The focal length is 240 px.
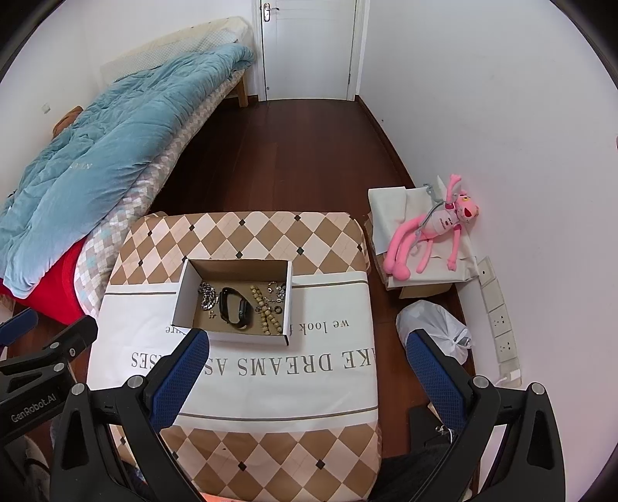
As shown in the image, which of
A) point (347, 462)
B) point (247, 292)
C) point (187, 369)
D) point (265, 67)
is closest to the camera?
point (187, 369)

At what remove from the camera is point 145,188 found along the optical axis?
0.588m

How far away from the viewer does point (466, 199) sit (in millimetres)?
647

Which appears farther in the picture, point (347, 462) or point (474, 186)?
point (474, 186)

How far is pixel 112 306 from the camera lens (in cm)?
38.4

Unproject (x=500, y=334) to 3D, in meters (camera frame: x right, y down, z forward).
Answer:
(0.613, 0.227, 0.541)

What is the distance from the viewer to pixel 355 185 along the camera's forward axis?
4.082ft

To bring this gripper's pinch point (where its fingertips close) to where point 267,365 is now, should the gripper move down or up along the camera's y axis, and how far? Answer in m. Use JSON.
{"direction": "down", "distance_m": 0.128}

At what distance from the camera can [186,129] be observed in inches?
31.67

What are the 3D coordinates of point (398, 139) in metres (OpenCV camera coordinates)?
(0.561, -0.758, 1.245)

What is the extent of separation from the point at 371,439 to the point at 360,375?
114 millimetres

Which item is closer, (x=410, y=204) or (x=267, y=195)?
(x=410, y=204)

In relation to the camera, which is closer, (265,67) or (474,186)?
(474,186)

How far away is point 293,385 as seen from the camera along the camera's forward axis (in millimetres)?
336

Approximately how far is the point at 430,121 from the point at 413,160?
0.908ft

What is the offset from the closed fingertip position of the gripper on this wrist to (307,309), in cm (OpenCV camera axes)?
(0.0, 4.4, 27.5)

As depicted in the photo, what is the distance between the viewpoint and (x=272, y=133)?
1.533 m

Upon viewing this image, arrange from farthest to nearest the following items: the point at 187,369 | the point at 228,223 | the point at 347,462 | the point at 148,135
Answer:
the point at 148,135, the point at 228,223, the point at 347,462, the point at 187,369

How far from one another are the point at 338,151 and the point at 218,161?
0.778 m

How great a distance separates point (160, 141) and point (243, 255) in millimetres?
545

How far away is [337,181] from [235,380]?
115.5cm

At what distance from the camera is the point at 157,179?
63.5 cm

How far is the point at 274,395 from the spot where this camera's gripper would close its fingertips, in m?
0.265

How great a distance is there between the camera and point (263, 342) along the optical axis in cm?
35.0

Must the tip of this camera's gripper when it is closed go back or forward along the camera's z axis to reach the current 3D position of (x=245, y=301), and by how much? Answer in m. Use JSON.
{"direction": "forward", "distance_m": 0.245}

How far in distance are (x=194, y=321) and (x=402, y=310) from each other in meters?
0.692

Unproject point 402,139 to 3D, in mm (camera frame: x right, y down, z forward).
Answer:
(563, -728, 1192)
